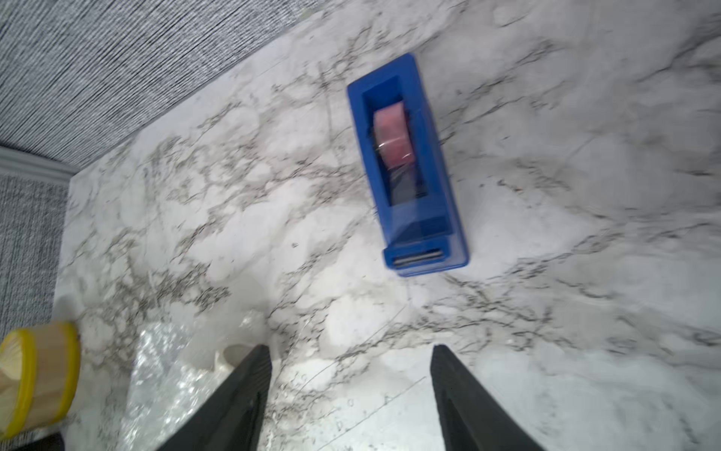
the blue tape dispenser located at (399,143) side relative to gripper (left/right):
right
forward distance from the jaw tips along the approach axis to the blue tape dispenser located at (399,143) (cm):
11.4
